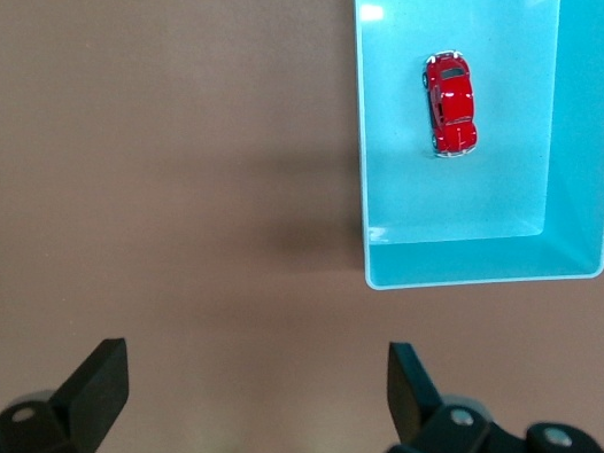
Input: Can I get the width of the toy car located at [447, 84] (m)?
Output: About 0.044 m
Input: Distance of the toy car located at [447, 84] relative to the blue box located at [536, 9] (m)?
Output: About 0.133 m
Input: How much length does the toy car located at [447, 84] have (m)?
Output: About 0.113 m
